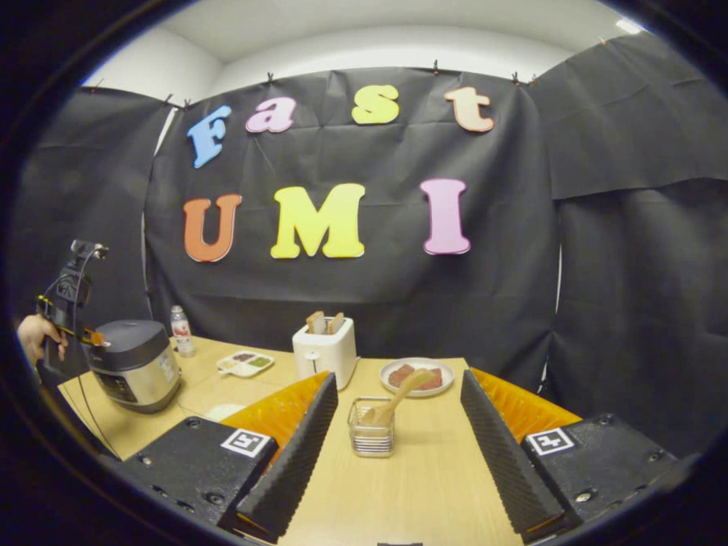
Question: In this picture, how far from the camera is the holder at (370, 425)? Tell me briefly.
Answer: 37.5 cm or so.

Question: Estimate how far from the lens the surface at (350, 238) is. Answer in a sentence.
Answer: The camera is 91.7 cm from the surface at (350, 238).

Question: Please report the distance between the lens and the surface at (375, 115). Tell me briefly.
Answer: 88.3 cm or so.

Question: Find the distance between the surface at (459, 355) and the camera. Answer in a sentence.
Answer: It's about 88.0 cm away.

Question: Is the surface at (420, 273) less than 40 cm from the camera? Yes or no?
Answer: no

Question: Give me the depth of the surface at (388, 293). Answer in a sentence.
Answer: The depth is 89.4 cm.

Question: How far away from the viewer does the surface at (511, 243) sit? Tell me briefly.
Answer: About 83.1 cm from the camera.

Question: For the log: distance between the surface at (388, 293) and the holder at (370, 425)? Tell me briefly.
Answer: Straight line: 56.5 cm.

